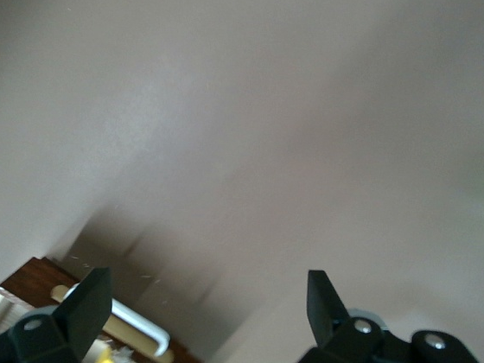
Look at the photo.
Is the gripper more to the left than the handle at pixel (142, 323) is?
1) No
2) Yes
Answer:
1
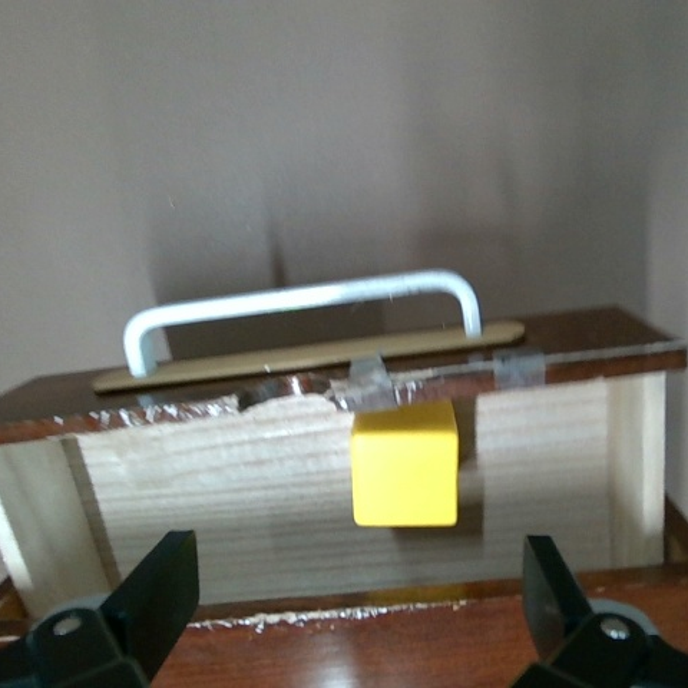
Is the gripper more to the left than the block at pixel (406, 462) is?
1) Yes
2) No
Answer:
1
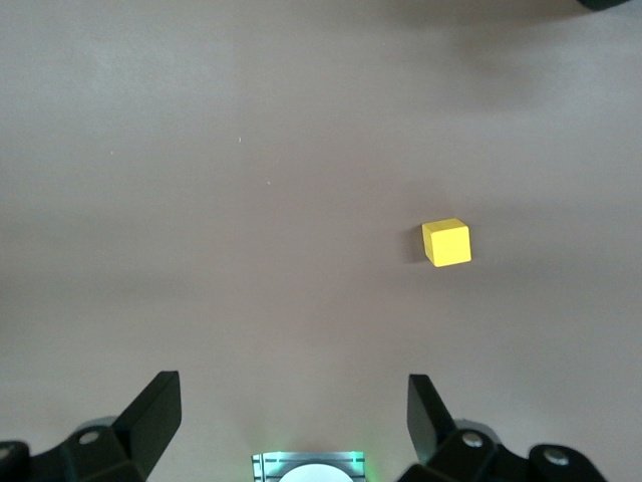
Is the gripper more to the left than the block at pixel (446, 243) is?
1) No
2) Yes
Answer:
2
